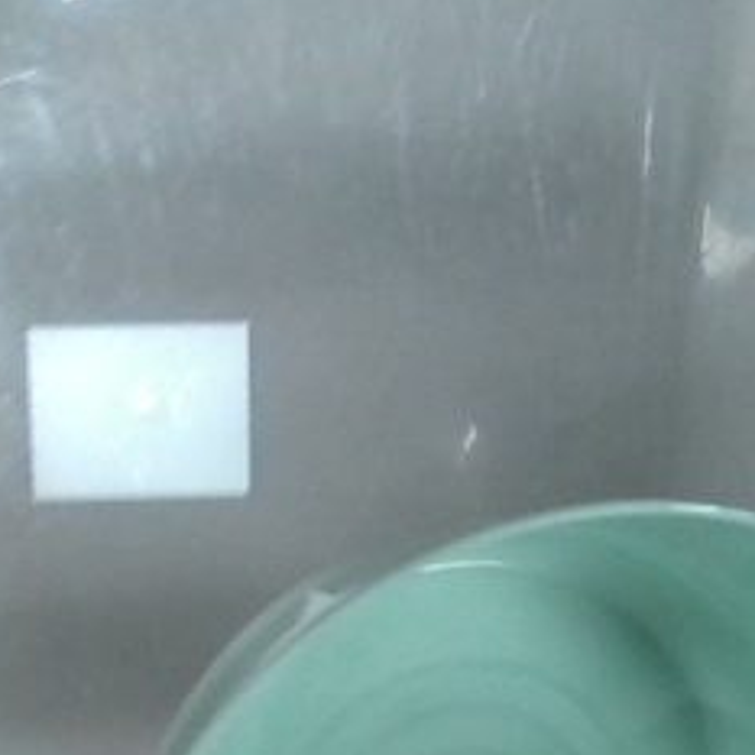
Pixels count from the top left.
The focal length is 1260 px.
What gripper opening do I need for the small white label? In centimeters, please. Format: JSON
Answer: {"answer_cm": 4.5}
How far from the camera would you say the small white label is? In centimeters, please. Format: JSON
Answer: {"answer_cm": 26.0}
